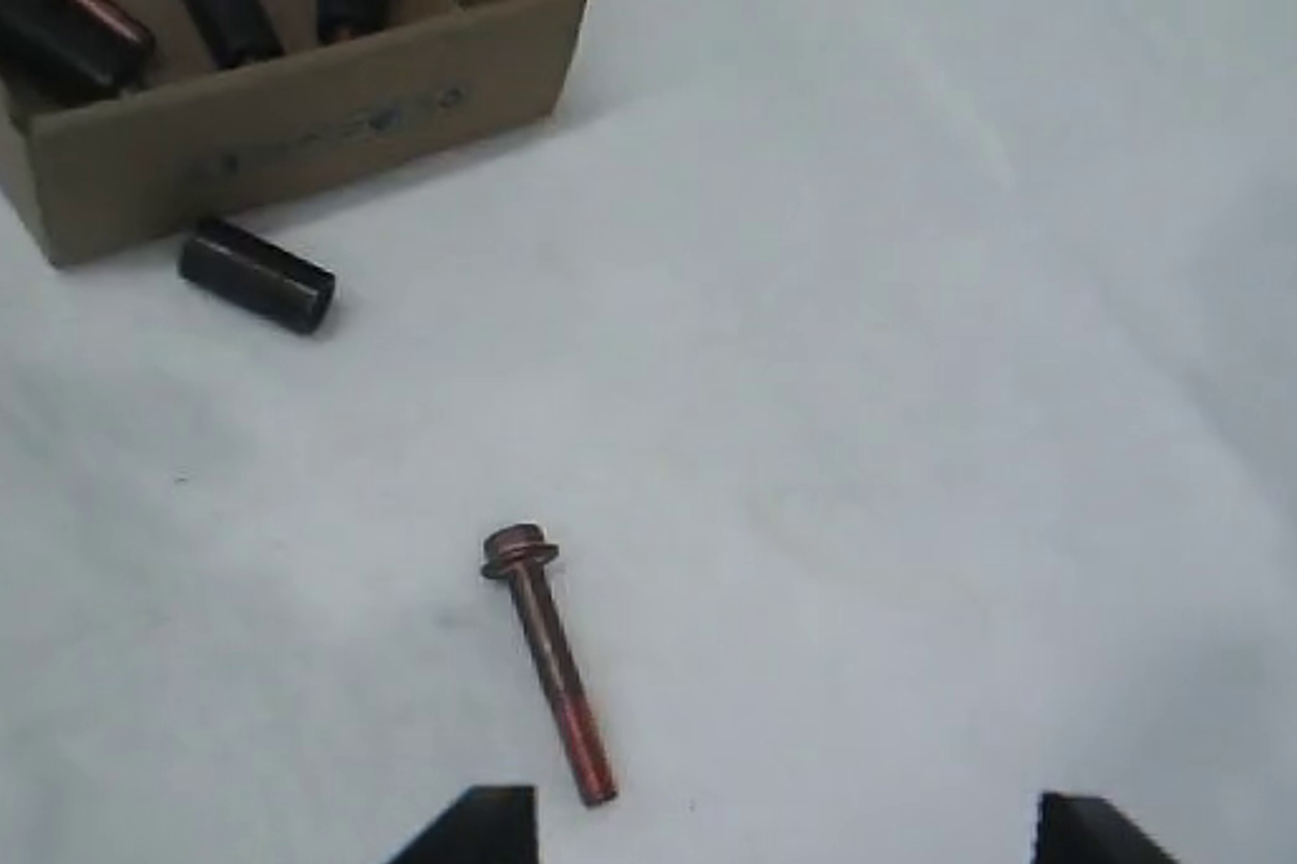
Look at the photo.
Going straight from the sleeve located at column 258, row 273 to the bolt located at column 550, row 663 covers 12.3 cm.
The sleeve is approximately 1.7 cm in width.
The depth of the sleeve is 31.5 cm.
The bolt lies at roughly 31.1 cm from the camera.
